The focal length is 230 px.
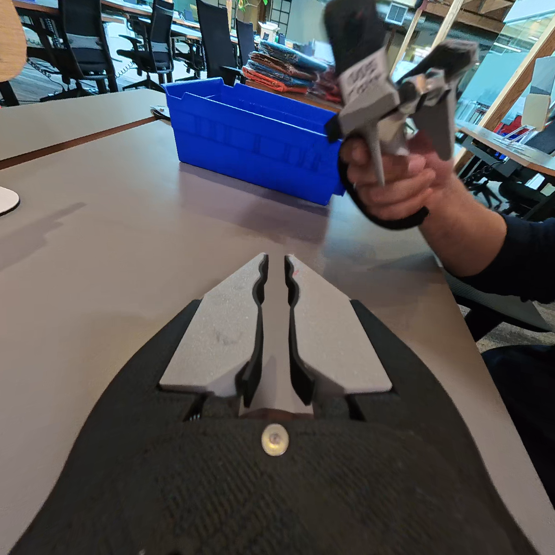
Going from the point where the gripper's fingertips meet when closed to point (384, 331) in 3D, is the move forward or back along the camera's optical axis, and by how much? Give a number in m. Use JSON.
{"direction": "back", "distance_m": 0.071}

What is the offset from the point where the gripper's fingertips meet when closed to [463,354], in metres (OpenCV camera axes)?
(0.187, 0.092, 0.081)

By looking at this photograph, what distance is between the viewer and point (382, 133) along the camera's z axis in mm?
191

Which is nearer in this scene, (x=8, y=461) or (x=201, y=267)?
(x=8, y=461)

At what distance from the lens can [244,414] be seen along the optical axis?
6.17 inches

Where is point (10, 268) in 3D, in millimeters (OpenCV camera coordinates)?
(-224, -8, 195)

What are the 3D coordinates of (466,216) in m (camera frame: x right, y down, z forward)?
(0.231, -0.075, 0.285)

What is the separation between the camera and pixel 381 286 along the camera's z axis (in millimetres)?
281

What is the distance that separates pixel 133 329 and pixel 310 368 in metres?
0.166

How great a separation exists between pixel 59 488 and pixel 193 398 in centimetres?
2.8

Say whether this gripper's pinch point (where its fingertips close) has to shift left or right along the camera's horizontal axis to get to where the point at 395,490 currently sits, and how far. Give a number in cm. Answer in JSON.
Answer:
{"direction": "right", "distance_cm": 2.2}

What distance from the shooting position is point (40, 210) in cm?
24.8

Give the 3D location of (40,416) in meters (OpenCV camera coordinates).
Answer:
(-0.137, 0.080, 0.134)

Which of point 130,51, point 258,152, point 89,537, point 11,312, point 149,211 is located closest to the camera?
point 89,537

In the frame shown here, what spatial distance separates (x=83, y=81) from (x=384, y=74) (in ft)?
13.997

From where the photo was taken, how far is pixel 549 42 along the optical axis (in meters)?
2.594

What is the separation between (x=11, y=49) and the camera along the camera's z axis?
194mm

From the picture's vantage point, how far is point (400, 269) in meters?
0.315

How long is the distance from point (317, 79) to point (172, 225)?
172.8 centimetres

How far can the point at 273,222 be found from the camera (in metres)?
0.330

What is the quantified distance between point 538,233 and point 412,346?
0.241 meters

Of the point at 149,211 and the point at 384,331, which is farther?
the point at 149,211

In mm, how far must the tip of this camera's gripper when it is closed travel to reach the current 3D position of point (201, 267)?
118

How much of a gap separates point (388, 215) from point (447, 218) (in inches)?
4.73

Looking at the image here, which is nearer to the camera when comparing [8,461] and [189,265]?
[8,461]

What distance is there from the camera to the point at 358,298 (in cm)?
25.8

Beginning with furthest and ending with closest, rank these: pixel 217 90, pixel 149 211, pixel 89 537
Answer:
pixel 217 90 → pixel 149 211 → pixel 89 537
